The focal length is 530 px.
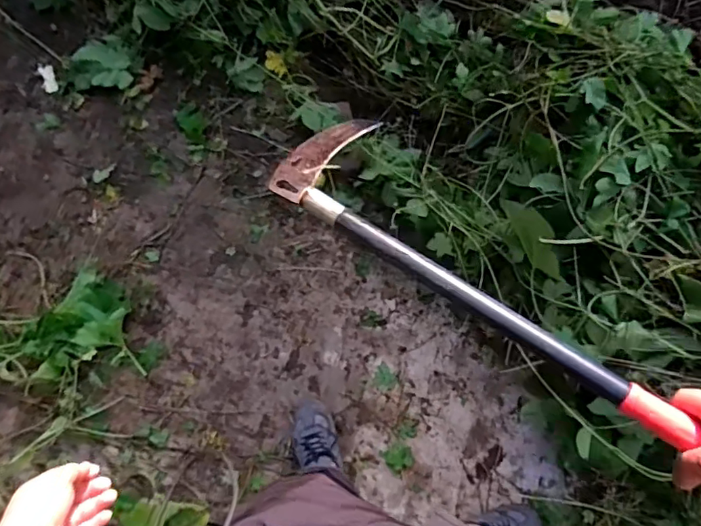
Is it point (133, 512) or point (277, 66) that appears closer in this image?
point (133, 512)

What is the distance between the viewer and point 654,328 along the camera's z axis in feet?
2.999

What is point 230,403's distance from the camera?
1.309 m

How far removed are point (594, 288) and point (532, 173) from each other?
10.63 inches

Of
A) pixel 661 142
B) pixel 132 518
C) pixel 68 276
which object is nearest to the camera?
pixel 661 142

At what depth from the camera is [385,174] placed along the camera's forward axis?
131.9 centimetres

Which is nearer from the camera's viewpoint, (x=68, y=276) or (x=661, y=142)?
(x=661, y=142)

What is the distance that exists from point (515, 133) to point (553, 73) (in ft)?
0.577

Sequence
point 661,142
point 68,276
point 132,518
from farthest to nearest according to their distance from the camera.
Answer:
1. point 68,276
2. point 132,518
3. point 661,142

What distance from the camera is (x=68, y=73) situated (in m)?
1.497

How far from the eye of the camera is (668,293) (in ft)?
2.941

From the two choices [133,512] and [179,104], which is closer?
[133,512]

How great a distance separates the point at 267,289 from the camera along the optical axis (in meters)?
1.357

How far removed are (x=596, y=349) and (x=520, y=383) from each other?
33.0 cm

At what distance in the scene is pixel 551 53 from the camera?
1.082 m

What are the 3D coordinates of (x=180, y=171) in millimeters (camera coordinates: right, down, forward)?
(-451, -245, 1443)

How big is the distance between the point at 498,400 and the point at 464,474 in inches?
7.42

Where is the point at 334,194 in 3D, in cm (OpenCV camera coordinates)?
(-4.0, -17.7, 137.8)

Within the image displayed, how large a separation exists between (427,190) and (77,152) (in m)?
0.970

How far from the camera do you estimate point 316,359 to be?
1316 mm

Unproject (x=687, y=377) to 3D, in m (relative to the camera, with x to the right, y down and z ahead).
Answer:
(0.597, 0.202, 0.889)

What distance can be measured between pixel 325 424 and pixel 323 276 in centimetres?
36.4

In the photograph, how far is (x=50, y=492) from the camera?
55.5cm
